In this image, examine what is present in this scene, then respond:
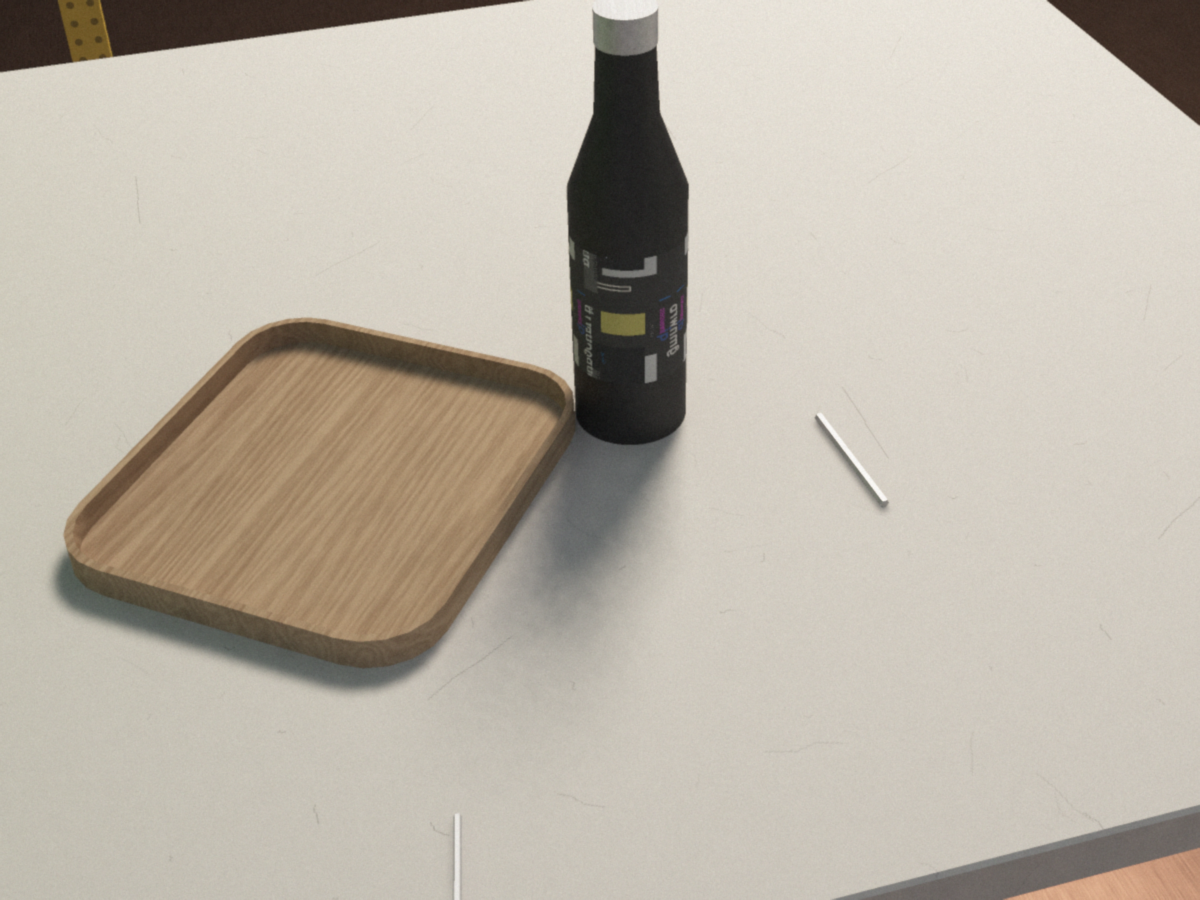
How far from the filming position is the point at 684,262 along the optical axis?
806mm

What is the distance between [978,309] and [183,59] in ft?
2.118

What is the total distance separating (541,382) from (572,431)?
0.130 feet

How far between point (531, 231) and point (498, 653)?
368 mm

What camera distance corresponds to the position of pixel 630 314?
804mm

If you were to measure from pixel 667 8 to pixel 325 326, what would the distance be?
1.655 ft

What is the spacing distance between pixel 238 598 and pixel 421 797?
0.152m

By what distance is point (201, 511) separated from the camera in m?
0.817

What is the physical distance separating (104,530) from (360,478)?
129 millimetres

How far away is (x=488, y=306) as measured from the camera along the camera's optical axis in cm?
96.1

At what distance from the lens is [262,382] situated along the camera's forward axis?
90.2 cm

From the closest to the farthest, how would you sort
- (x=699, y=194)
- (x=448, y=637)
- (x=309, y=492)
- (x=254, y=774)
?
(x=254, y=774), (x=448, y=637), (x=309, y=492), (x=699, y=194)

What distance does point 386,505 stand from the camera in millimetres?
818

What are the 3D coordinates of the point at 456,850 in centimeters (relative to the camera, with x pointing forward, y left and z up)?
(65.1, 5.8, -16.1)

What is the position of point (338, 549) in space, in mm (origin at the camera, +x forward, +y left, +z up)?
(793, 128, -49)

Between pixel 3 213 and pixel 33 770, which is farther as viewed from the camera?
pixel 3 213

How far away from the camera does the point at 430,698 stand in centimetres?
71.9

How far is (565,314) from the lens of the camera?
0.953m

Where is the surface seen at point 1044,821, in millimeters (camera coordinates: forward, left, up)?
(660, -181, -151)

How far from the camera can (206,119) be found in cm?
115.5

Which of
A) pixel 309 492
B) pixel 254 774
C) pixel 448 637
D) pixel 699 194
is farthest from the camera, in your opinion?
pixel 699 194

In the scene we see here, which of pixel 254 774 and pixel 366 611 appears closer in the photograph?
pixel 254 774

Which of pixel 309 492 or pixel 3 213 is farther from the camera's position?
pixel 3 213
